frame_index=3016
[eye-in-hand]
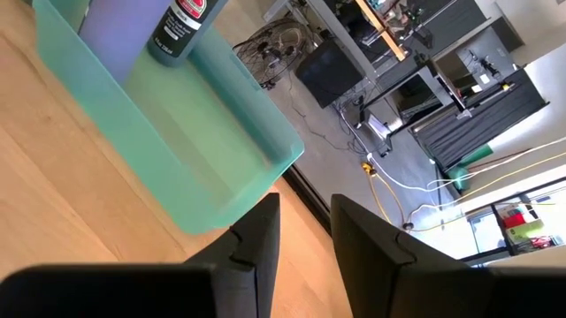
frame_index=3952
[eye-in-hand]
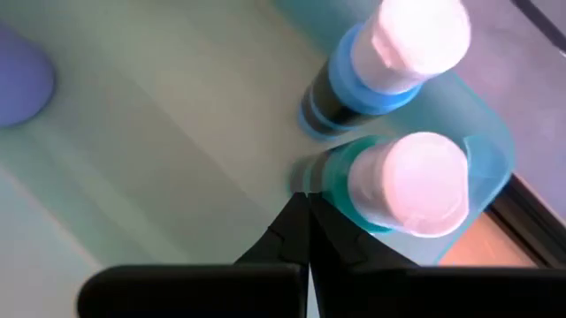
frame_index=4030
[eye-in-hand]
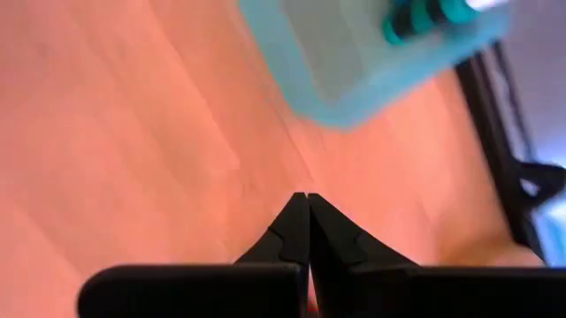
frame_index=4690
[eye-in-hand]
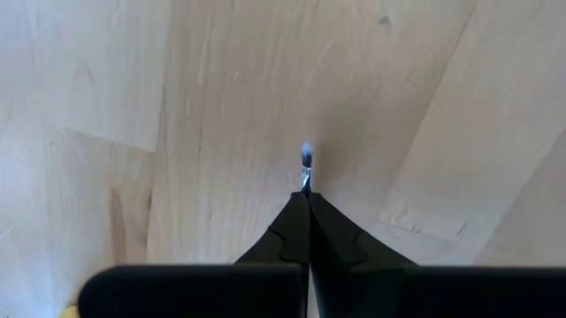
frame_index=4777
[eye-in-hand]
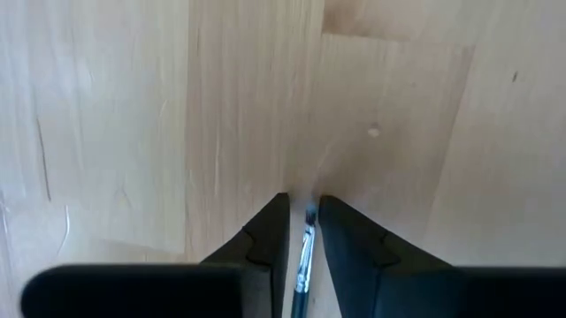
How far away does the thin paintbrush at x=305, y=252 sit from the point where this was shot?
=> 0.4 ft
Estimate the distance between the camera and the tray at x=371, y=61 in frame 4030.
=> 0.9 ft
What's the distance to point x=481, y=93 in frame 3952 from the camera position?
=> 0.6 ft
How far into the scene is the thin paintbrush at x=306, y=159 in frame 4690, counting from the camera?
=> 0.4 ft
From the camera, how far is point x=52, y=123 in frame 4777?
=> 0.4 ft
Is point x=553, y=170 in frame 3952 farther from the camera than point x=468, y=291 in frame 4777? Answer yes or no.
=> yes
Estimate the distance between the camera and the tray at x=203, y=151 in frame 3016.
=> 1.1 ft
